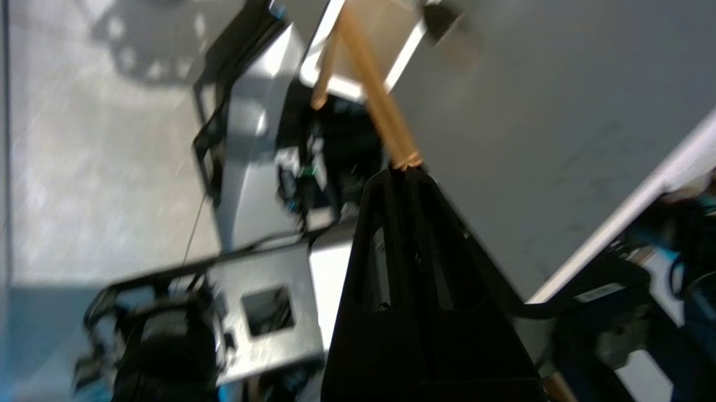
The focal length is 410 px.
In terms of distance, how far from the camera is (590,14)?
0.218m

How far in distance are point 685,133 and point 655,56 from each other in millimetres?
41

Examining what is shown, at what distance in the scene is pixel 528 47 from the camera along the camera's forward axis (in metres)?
0.252

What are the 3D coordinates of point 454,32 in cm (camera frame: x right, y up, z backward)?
(7.2, 12.7, -30.8)

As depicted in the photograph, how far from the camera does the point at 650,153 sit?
0.188 m

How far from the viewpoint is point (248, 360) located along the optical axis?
18.87 inches

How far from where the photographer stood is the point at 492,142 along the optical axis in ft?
0.896

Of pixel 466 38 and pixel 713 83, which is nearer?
pixel 713 83

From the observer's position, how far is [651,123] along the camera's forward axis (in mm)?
188

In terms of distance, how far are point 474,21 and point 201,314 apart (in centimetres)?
36.9

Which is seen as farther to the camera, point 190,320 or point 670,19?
point 190,320

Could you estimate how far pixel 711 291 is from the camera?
21.99 inches

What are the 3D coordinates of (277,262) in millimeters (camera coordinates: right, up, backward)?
(-91, -69, -463)

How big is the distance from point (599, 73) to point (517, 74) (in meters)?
0.055

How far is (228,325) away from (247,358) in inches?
1.86

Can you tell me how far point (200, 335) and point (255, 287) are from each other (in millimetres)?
85

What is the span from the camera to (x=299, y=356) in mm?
494

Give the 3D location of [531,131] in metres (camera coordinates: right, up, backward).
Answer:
(0.105, 0.042, -0.247)

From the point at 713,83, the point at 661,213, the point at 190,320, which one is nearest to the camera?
the point at 713,83

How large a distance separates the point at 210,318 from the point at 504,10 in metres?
0.395

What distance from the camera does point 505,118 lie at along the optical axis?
10.46 inches

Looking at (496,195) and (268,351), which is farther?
(268,351)

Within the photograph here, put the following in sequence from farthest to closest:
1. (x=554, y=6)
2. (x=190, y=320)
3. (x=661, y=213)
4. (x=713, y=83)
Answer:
(x=661, y=213)
(x=190, y=320)
(x=554, y=6)
(x=713, y=83)
